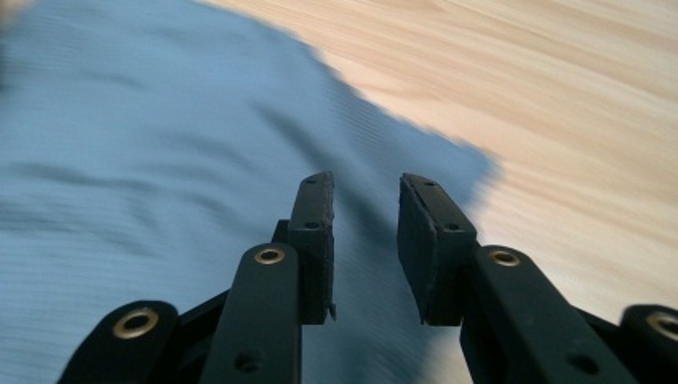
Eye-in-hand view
**How far away does point (55, 274) sit from the point where this was shot (centimetres)? No need to be exact.**
12 centimeters

**Depth of the cloth @ (160, 144) from the viewer (centimetres)? No need to be exact.**
15 centimeters

**I want to know how far point (40, 248) is from the camera. Report lengths in centimetres. No need to be exact.**
12 centimeters

**Please report the distance between the lens and point (299, 240). Report lengths in centimetres. No need to be exact.**
7 centimeters

**Distance of point (192, 69) from the lens (centimetres)? No need to be exact.**
17 centimeters

**Please determine whether point (346, 148) is closer to the camera than point (362, 277).**
no

**What's the camera depth reading for point (37, 130) (centimetres)? No need to be exact.**
15 centimeters

